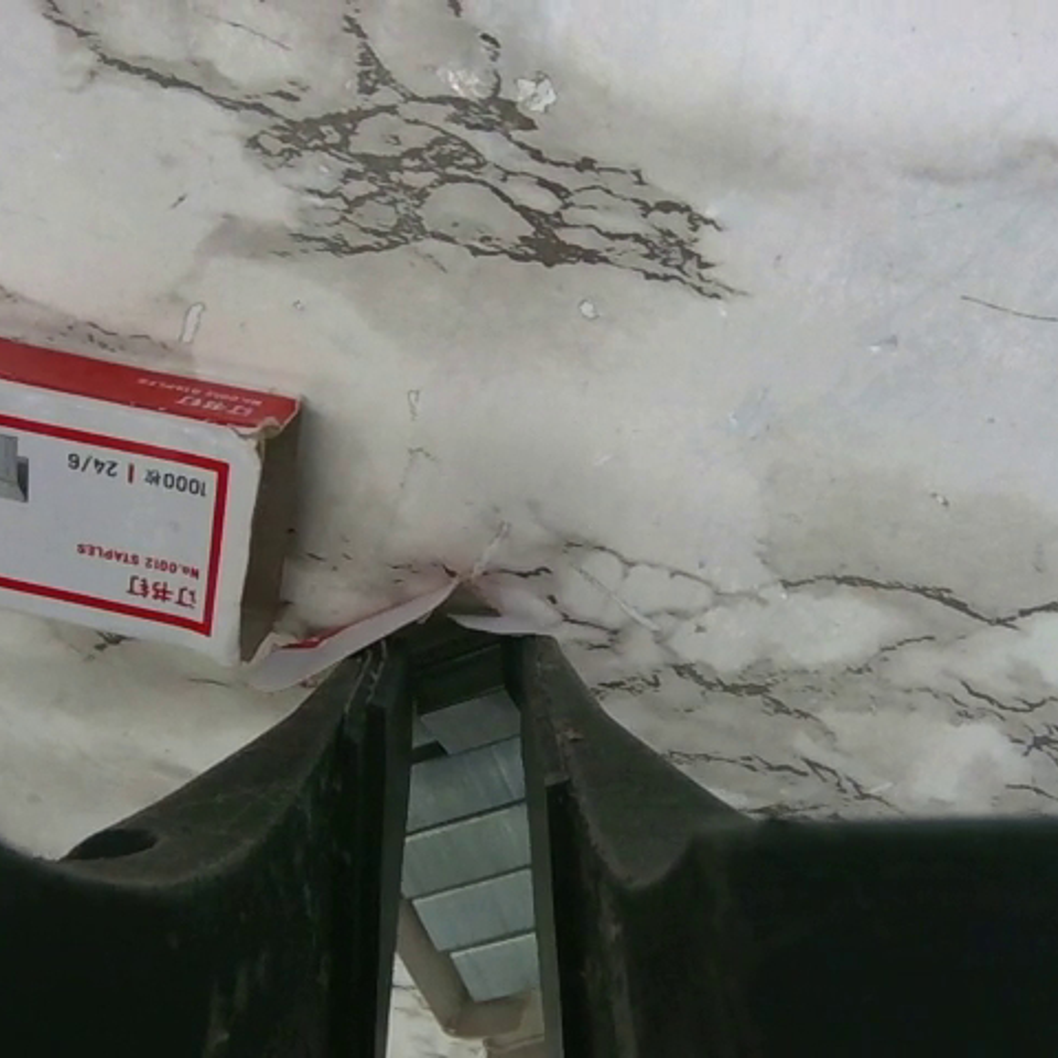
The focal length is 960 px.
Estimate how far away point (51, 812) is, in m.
0.18
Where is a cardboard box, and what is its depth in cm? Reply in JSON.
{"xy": [47, 483], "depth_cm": 13.6}
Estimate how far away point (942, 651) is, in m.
0.15
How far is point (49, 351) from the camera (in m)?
0.14
